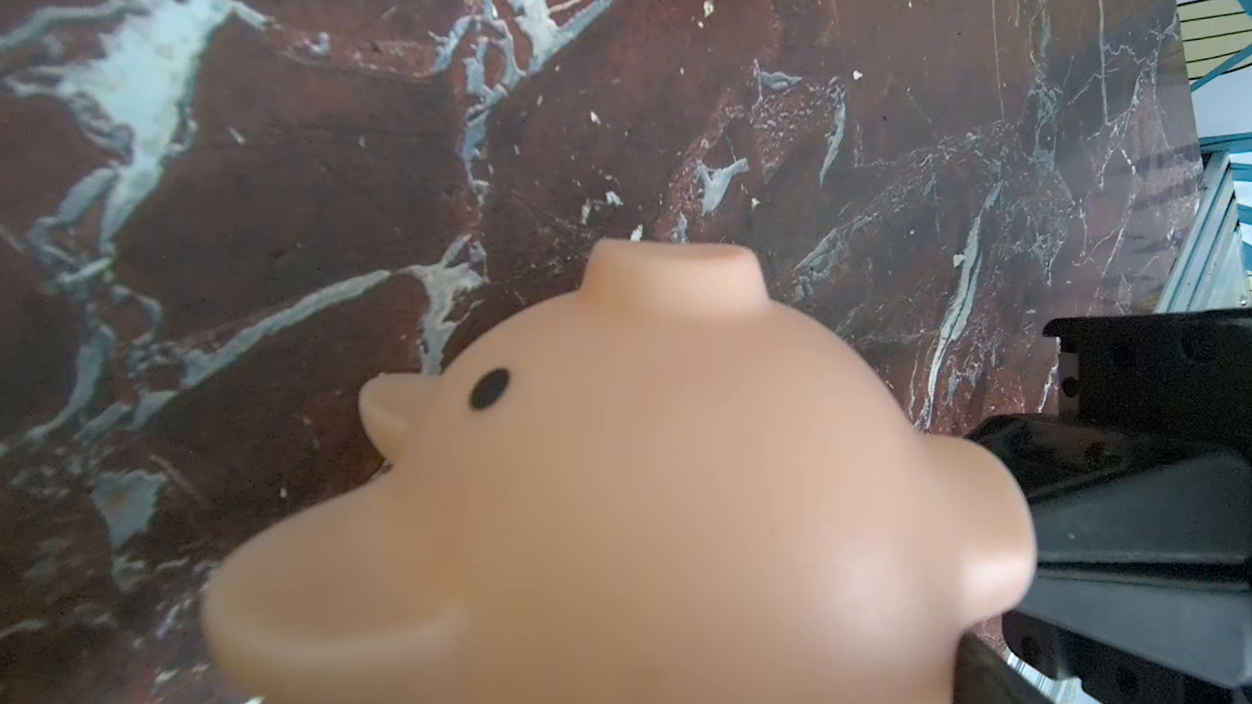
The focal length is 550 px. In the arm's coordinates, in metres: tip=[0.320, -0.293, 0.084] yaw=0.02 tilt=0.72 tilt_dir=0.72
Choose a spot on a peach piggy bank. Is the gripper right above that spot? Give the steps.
Peach piggy bank: pixel (651, 586)
Where the gripper would land: (663, 655)
Offset right in the image ≈ -0.018 m
Offset up in the image ≈ 0.026 m
Image right, in the arm's axes = (cos(yaw), sin(yaw)) = (cos(0.02), sin(0.02)) = (1.000, 0.020)
Image up, in the arm's axes = (-sin(yaw), cos(yaw)) = (-0.020, 1.000)
Move = offset right · image right + offset up · image up = -0.018 · (1.000, 0.020) + 0.026 · (-0.020, 1.000) = (-0.019, 0.026) m
Target = tip + move = (0.320, -0.293) + (-0.019, 0.026) = (0.301, -0.267) m
Length of the move = √((-0.019)² + 0.026²) = 0.032 m
Lined up (within 0.02 m)? 0.032 ≥ 0.02, so no
